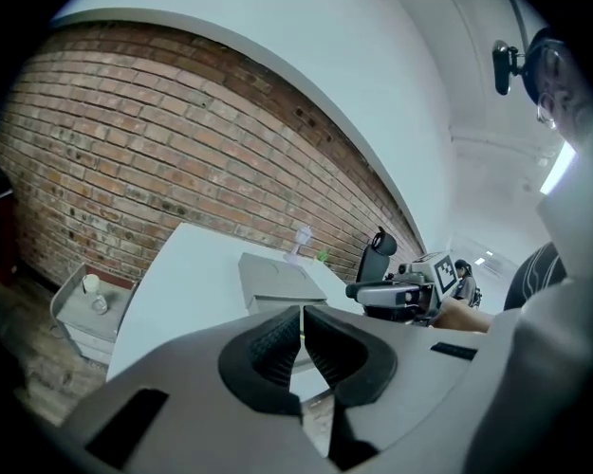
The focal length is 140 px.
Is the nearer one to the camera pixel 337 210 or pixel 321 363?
pixel 321 363

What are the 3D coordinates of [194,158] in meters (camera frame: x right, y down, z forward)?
(-0.367, -0.283, 0.417)

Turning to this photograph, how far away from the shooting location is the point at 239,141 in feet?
1.52

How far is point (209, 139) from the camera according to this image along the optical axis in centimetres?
41.2

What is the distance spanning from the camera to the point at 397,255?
1581 millimetres

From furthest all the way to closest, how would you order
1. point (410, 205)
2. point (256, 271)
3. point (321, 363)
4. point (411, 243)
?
point (411, 243) → point (410, 205) → point (256, 271) → point (321, 363)

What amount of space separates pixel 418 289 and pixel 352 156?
2.522 feet

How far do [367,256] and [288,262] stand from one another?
1.581 ft

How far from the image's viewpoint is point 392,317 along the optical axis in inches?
6.91

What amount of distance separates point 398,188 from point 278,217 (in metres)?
0.81

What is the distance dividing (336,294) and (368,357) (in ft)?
1.93

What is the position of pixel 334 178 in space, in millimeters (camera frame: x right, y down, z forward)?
(202, -312, 717)

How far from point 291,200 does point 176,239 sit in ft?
1.60

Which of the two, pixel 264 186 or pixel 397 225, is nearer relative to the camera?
pixel 264 186

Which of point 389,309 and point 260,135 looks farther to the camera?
point 260,135

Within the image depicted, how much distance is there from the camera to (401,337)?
0.05m

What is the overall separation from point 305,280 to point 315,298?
0.272 feet

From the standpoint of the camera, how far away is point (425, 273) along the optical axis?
0.18 meters

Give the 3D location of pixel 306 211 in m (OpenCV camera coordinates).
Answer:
(0.053, -0.129, 0.723)

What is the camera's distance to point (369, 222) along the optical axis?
3.318 feet

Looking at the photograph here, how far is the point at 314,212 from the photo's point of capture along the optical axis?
0.75 metres

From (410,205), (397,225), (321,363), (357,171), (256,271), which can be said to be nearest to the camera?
(321,363)

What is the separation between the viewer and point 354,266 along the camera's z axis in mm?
1154
